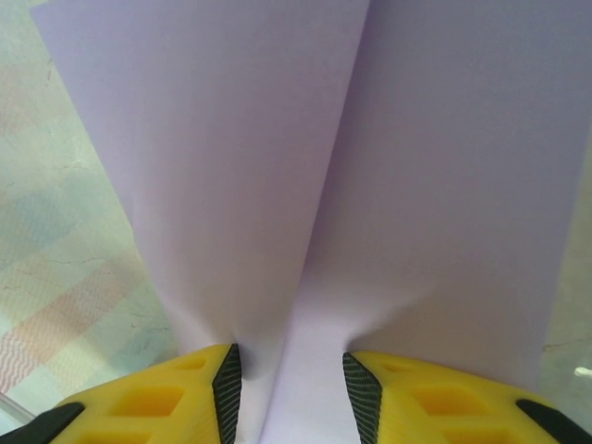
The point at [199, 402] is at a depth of 0.063 metres.
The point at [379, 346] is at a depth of 0.084 metres.
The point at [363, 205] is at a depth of 0.067 metres.
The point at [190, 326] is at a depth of 0.122 metres.
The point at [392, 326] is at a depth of 0.079 metres.
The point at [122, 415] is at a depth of 0.062 metres.
